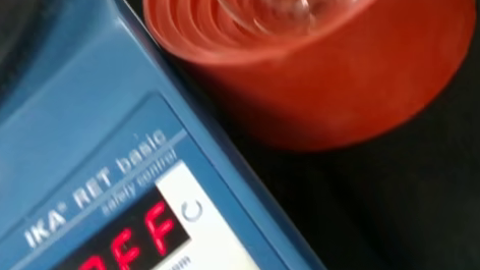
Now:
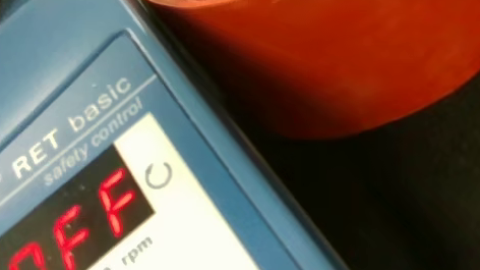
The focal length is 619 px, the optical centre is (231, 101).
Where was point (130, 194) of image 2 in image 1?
[170, 223]
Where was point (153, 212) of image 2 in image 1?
[189, 238]
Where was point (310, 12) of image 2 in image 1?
[299, 72]
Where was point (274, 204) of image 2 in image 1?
[278, 236]
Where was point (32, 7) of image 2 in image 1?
[76, 62]
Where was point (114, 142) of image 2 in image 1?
[155, 183]
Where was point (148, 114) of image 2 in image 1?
[181, 162]
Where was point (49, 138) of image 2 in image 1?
[102, 175]
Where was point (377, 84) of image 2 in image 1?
[348, 118]
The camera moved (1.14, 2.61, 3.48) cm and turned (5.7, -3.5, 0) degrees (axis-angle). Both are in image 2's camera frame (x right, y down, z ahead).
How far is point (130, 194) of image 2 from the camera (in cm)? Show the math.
Match in image 1: (170, 223)
Lens distortion: small
Corrected for the turn = (170, 223) rotated by (-5.7, 3.5, 0) degrees = (207, 288)
Parallax in y = 288 - 194 = 94 px
Pixels from centre = 288 - 101 = 187 px
Depth = (focal length × move down - pixels from centre × move ahead) / parallax = (619 × 2.61 - 187 × 3.48) / 94 = (1615.59 - 650.76) / 94 = 964.83 / 94 = 10.3 cm
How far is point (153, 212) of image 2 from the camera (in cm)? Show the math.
Match in image 1: (189, 238)
Lens distortion: small
Corrected for the turn = (189, 238) rotated by (-5.7, 3.5, 0) degrees = (226, 304)
Parallax in y = 304 - 212 = 92 px
Pixels from centre = 304 - 101 = 203 px
Depth = (focal length × move down - pixels from centre × move ahead) / parallax = (619 × 2.61 - 203 × 3.48) / 92 = (1615.59 - 706.44) / 92 = 909.15 / 92 = 9.9 cm
